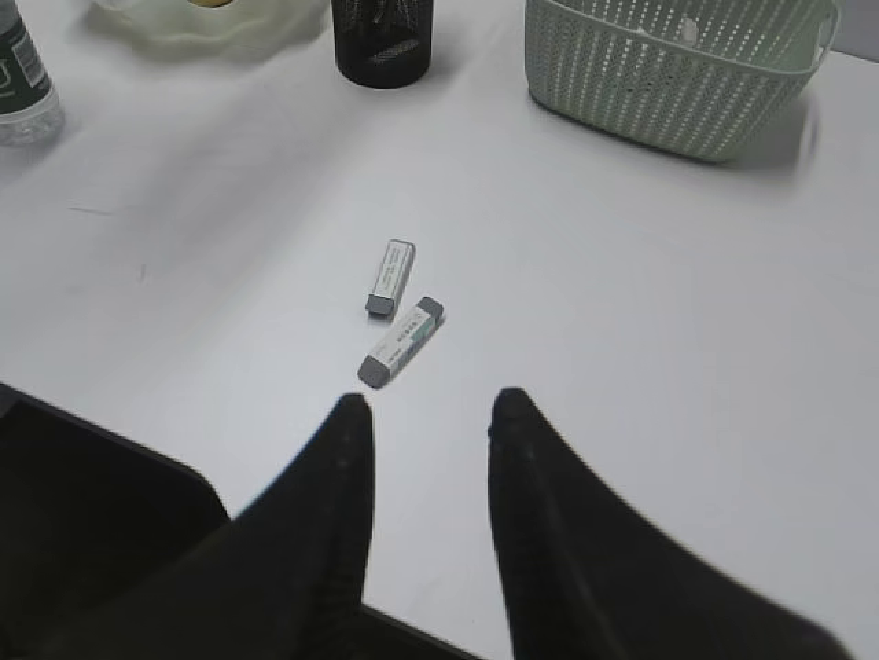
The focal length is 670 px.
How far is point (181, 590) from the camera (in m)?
0.066
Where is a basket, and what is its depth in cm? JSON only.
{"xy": [681, 76], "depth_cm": 43.0}
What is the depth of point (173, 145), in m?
0.460
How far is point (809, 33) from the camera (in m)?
0.474
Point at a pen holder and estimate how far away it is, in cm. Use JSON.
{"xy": [382, 35], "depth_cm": 48.2}
